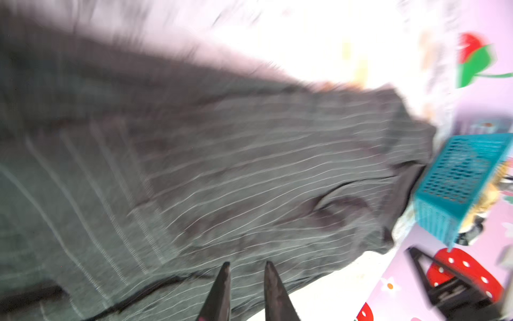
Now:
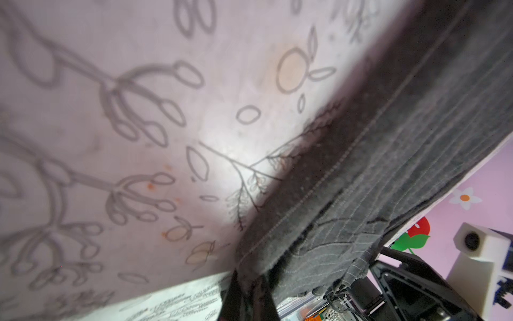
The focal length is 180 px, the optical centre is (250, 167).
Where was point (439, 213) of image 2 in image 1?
[377, 301]
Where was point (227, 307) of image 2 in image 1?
moved
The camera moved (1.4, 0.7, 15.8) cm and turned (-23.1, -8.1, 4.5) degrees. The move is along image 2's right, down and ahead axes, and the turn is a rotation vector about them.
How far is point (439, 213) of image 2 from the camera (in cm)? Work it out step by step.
Match in image 1: (377, 301)
Lens distortion: small, but non-square pixels can throw off triangulation
Estimated depth ≈ 54.9 cm
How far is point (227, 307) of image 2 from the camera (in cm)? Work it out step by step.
Match in image 1: it moved, so can't triangulate
Estimated depth ≈ 6.5 cm
